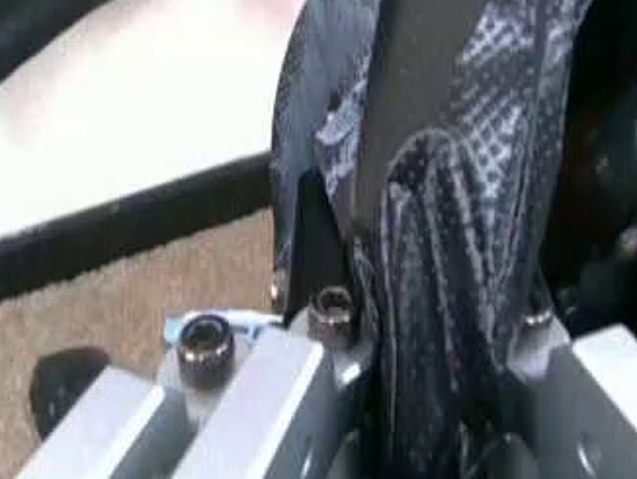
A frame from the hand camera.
Input: How far apart are the surface at <180, 227> and the surface at <301, 241> in real space, point to point? I need it in mm. No need to be exact. Reply in plain English.
Output: As the crow flies, the surface at <180, 227> to the surface at <301, 241> is 463 mm.
Input: How far apart are the surface at <335, 425> and the surface at <266, 407> in real space, point to point? I need it in mm. No need to be exact. Reply in plain English.
Output: As the crow flies, the surface at <335, 425> to the surface at <266, 407> is 17 mm.
Input: How far apart are the surface at <309, 417> and the surface at <6, 34> in real space, point to point? I need it in mm. No need to be exact. Reply in plain English.
Output: As the crow flies, the surface at <309, 417> to the surface at <6, 34> is 326 mm.
Input: I want the depth gap: how far behind the surface at <266, 407> is the surface at <301, 241>? I need it in mm. No need to be exact. Reply in plain English.
Output: The distance from the camera to the surface at <301, 241> minus the distance to the surface at <266, 407> comes out to 48 mm.
Input: Less than 60 mm from the camera: is that where the surface at <335, 425> is? Reply YES or NO.
Output: NO
Input: Need the camera-distance difference: the surface at <180, 227> minus the surface at <309, 417>. I need it in mm. No need to be exact. Reply in plain English.
Output: In this image, the surface at <180, 227> is behind the surface at <309, 417> by roughly 491 mm.
